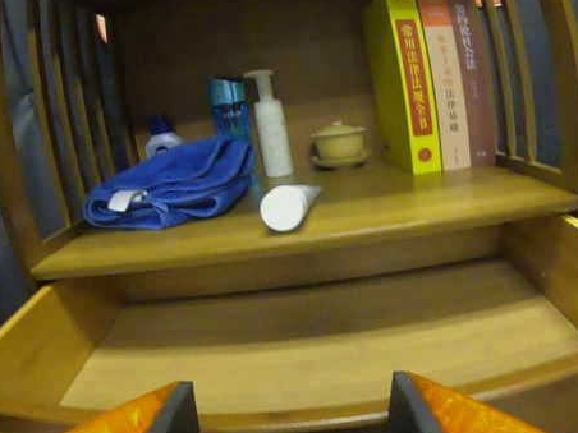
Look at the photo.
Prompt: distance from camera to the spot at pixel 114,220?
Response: about 45.7 cm

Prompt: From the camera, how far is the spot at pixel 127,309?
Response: about 51.9 cm

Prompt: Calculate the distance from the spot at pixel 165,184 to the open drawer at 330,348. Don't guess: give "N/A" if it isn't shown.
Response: about 26.4 cm

